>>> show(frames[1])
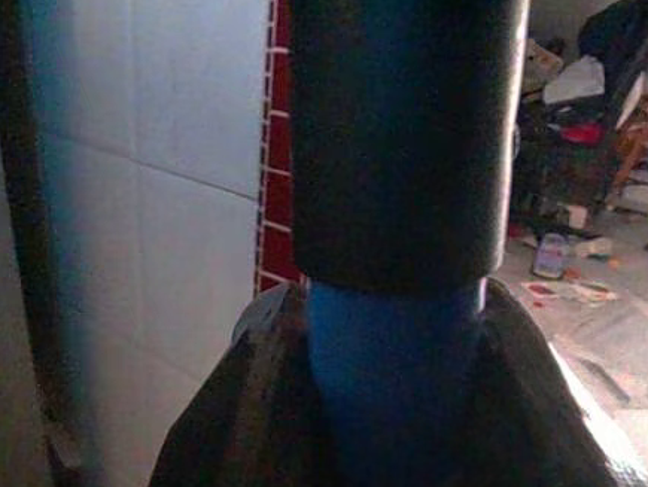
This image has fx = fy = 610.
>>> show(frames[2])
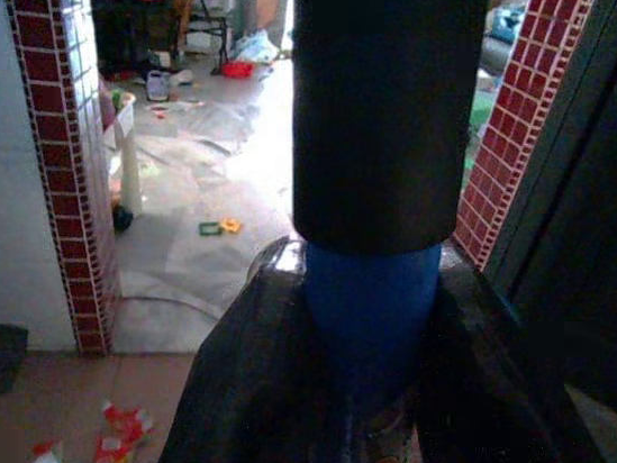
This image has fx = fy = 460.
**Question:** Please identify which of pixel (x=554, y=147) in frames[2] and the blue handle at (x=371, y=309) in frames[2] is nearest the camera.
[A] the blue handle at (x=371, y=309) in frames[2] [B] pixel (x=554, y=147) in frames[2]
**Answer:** A

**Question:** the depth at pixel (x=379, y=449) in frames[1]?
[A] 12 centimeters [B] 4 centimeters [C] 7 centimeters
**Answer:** C

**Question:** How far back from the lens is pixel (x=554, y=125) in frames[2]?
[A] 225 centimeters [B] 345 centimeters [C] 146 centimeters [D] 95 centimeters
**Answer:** D

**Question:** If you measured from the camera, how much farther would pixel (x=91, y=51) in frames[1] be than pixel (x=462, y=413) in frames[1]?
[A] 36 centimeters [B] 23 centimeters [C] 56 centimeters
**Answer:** C

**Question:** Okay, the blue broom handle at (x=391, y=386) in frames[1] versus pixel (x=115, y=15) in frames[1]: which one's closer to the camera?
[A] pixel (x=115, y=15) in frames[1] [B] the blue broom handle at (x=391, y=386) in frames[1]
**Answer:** B

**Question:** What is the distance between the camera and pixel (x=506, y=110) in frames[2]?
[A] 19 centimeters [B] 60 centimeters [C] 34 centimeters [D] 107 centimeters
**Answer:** D

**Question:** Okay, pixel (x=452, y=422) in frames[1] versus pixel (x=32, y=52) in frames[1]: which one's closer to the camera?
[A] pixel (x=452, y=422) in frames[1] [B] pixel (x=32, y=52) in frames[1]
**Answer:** A

